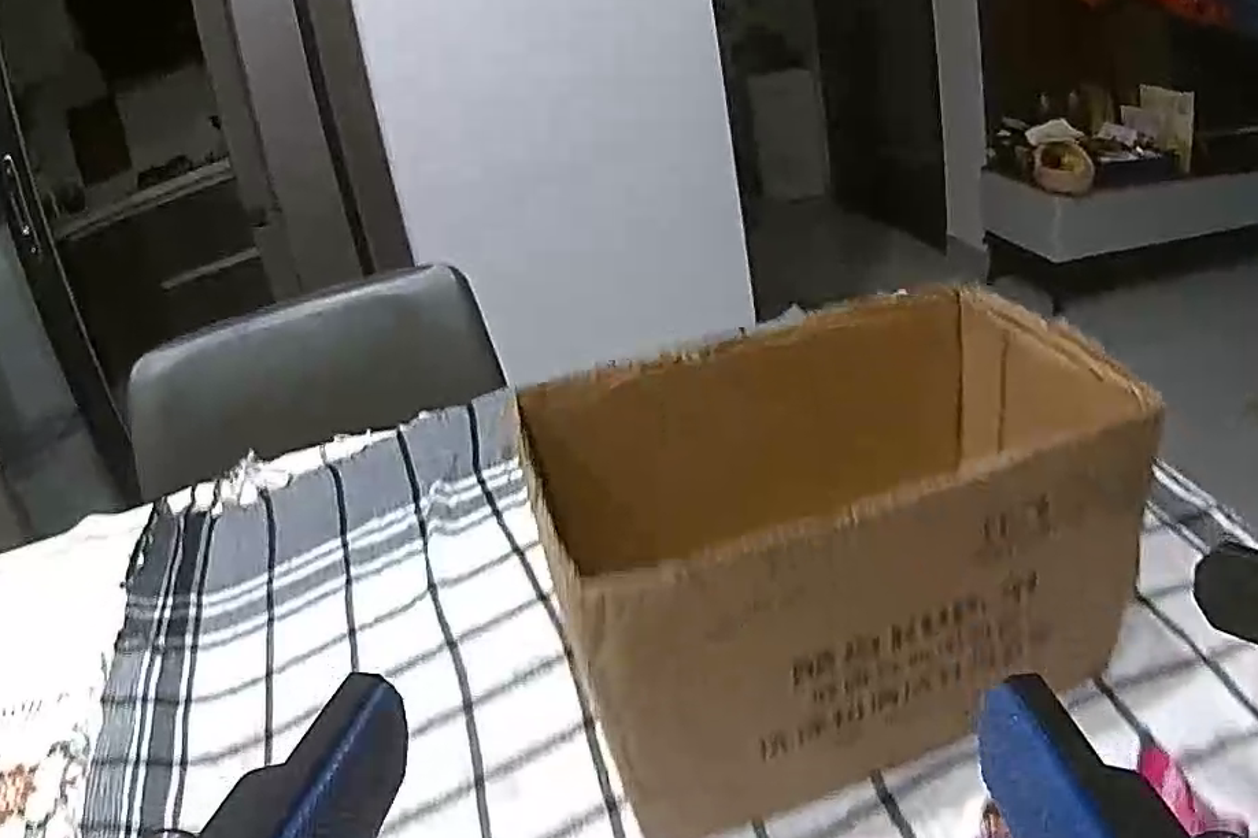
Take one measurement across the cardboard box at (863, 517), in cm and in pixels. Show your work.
True size: about 20.3 cm
Edges: (811, 318), (924, 751)
Apparent size = sqrt((924 - 811)^2 + (751 - 318)^2) = 448 px
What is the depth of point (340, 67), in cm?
118.4
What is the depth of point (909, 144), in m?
2.910
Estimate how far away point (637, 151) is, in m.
1.404
